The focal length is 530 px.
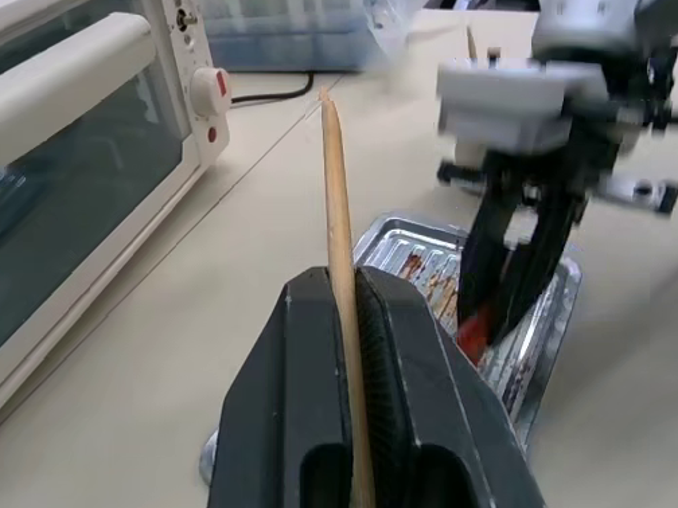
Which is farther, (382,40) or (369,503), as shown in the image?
(382,40)

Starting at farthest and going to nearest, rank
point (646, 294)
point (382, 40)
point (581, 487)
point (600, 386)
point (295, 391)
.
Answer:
point (382, 40) > point (646, 294) > point (600, 386) > point (581, 487) > point (295, 391)

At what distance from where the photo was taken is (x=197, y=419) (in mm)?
281

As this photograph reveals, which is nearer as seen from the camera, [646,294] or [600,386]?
[600,386]

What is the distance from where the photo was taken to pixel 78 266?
1.049ft

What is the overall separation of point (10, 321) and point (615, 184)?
12.55 inches

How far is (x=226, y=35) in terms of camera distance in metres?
0.656

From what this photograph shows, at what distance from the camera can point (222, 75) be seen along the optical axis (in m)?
0.411

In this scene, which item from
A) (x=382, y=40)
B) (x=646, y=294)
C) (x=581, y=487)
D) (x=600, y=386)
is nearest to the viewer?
(x=581, y=487)

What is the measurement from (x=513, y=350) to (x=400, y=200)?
6.63 inches

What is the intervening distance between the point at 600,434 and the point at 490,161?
0.142m

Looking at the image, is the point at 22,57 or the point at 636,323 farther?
the point at 636,323

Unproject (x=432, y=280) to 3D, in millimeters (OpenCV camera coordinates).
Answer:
(59, 17, 346)

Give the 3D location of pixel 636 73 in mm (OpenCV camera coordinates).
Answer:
(129, -79, 236)

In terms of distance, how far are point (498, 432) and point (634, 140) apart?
228 millimetres

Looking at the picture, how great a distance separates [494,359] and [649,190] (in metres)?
0.113

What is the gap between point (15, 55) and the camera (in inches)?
10.15

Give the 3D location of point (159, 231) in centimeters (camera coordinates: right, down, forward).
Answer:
(-14.4, -1.8, 41.7)

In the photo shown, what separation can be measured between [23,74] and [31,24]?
5.2 centimetres

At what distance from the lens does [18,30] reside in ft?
0.836

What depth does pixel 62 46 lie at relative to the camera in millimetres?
251

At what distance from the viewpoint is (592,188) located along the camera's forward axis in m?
0.246

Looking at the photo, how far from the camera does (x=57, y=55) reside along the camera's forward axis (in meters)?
0.244
